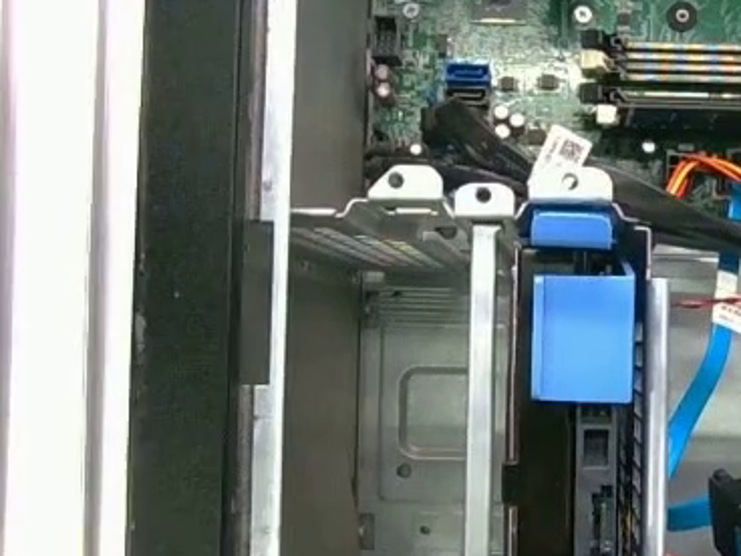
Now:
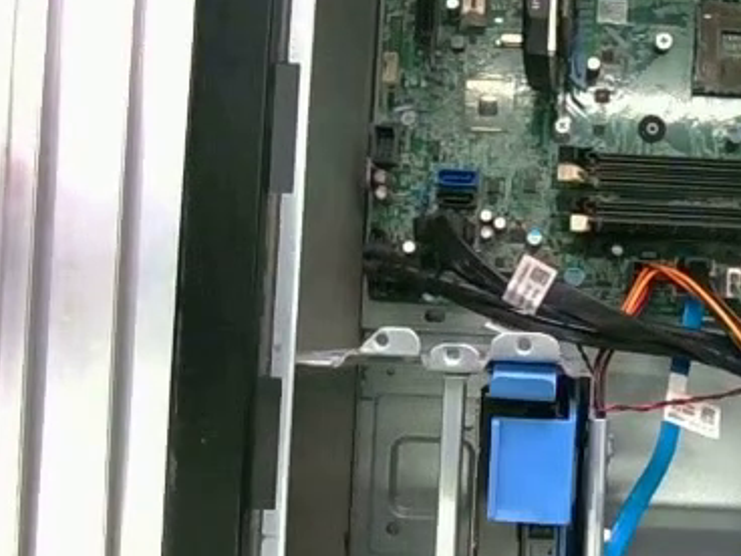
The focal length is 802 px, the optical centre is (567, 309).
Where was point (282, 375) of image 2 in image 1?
[275, 219]
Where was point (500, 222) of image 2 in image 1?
[517, 120]
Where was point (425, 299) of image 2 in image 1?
hidden
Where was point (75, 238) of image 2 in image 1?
[41, 160]
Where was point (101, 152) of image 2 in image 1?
[68, 64]
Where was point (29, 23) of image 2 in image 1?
out of view
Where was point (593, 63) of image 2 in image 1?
out of view
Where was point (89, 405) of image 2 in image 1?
[61, 346]
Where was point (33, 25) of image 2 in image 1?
out of view
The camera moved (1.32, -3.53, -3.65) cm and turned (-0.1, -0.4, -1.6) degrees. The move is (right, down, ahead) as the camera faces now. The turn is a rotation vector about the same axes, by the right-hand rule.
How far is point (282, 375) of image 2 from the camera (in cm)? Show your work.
Same point in image 1: (275, 219)
Lens distortion: small
With the camera's turn undone = (275, 219) rotated by (0.1, 0.4, 1.6) degrees = (284, 210)
Shift in y = 210 − 375 = -165 px
Pixels from centre = 210 − 309 = -99 px
Depth = (focal length × move down − pixels from centre × move ahead) / shift = (802 × (-3.53) − (-99) × (-3.65)) / (-165) = (-2831.06 − 361.35) / (-165) = -3192.41 / (-165) = 19.3 cm
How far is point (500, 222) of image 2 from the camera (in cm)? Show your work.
Same point in image 1: (517, 120)
Lens distortion: small
With the camera's turn undone = (517, 120) rotated by (0.1, 0.4, 1.6) degrees = (528, 117)
Shift in y = 117 − 222 = -105 px
Pixels from centre = 117 − 309 = -192 px
Depth = (focal length × move down − pixels from centre × move ahead) / shift = (802 × (-3.53) − (-192) × (-3.65)) / (-105) = (-2831.06 − 700.8) / (-105) = -3531.86 / (-105) = 33.6 cm
